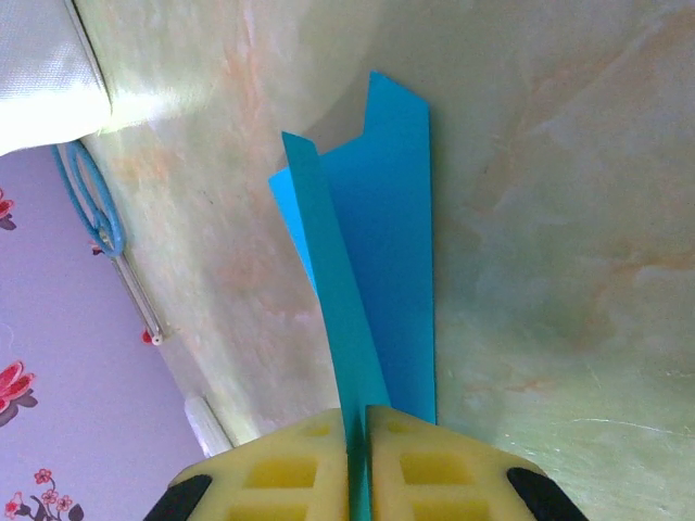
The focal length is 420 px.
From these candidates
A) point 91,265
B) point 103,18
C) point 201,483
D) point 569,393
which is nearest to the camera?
point 201,483

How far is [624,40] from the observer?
0.210 feet

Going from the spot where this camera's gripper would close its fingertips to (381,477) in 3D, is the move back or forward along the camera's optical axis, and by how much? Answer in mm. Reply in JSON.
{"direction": "back", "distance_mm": 30}

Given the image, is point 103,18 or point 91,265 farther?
point 91,265

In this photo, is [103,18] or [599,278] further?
[103,18]

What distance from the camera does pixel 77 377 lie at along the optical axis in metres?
0.652

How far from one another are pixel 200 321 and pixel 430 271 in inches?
11.45

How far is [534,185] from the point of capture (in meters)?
0.084

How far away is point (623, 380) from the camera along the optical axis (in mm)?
86

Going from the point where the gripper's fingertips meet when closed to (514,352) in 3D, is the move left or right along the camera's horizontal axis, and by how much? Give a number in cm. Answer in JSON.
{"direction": "right", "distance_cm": 3.9}

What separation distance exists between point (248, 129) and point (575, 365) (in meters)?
0.135

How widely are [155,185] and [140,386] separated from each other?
52.0 cm

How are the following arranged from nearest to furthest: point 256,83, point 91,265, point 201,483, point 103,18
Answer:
point 201,483
point 256,83
point 103,18
point 91,265

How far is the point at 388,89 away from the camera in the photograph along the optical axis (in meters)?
0.101

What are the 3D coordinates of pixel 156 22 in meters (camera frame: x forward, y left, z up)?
(0.185, 0.086, 0.106)

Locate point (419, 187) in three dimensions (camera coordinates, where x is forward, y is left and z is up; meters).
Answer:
(0.101, -0.017, 0.018)

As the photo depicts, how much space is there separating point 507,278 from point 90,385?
0.740 meters

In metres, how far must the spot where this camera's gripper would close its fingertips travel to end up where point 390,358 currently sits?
0.034

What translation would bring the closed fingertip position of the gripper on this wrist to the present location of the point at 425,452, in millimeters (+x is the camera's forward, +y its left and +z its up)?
(-22, -11, 4)

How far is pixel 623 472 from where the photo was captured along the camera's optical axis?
9.5 cm

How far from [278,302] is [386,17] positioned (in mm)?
143

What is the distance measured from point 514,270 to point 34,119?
315 mm

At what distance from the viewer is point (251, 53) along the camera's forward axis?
14.0 centimetres

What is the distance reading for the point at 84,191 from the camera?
523mm

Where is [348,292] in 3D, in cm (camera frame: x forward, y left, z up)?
(9.8, 0.1, -0.7)

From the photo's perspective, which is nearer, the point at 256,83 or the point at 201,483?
the point at 201,483

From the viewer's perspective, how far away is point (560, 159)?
7.8 centimetres
